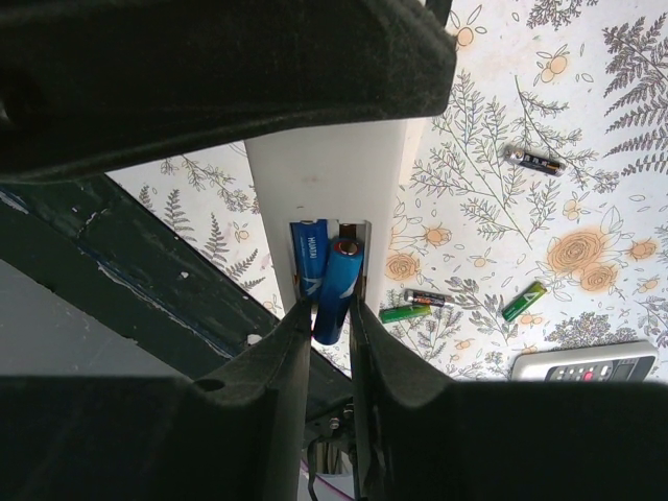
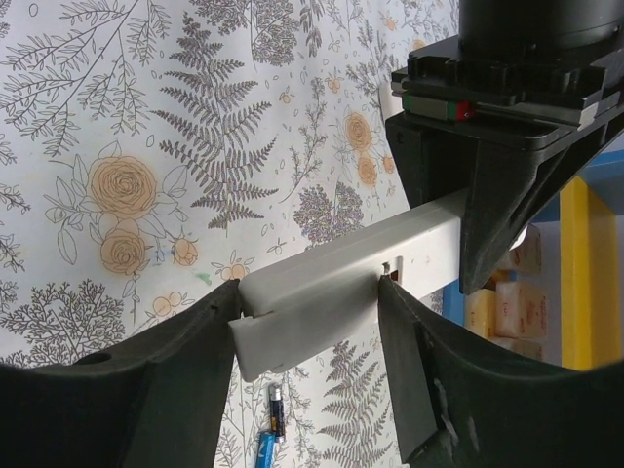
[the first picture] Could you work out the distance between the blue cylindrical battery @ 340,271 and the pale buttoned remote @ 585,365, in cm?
About 37.6cm.
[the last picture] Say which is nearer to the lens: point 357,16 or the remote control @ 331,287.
The remote control @ 331,287.
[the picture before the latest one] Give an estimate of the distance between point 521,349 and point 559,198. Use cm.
About 16.8cm.
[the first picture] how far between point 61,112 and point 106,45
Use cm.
About 1.5cm.
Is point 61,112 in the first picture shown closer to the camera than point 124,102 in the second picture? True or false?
True.
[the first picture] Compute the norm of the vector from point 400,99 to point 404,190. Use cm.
About 22.2cm.
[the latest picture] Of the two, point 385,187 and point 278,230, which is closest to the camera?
Point 278,230.
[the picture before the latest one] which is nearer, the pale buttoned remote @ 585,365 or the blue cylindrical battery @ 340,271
The blue cylindrical battery.
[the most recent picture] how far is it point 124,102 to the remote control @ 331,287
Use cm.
About 19.6cm.
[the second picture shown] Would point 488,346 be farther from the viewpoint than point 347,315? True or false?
False.
